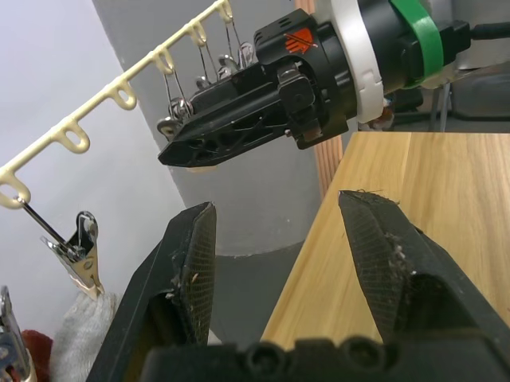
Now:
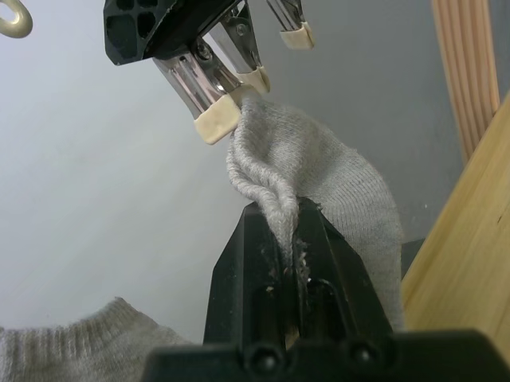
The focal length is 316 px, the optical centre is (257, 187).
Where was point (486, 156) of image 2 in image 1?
[335, 191]
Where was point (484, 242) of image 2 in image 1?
[335, 249]
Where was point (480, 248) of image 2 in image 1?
[332, 253]
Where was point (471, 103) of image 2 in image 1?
[326, 151]
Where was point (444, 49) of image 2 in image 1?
hidden
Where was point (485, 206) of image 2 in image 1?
[335, 225]
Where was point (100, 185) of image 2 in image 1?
out of view
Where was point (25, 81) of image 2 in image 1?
out of view
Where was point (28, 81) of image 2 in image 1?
out of view
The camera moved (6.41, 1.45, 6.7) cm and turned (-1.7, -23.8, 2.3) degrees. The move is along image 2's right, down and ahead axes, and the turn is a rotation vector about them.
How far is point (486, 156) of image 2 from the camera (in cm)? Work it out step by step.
Same point in image 1: (335, 191)
Lens distortion: small
Without the rotation = (335, 191) rotated by (1.7, 23.8, -2.3) degrees = (501, 174)
Parallax in y = 174 - 156 = 18 px
Pixels from centre = 174 - 187 = -13 px
Depth = (focal length * move down - pixels from centre * move ahead) / parallax = (316 * 1.45 - (-13) * 6.7) / 18 = (458.2 - (-87.1)) / 18 = 545.3 / 18 = 30.3 cm
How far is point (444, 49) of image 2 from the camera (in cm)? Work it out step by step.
Same point in image 1: hidden, so can't triangulate
Estimated depth: about 32.6 cm
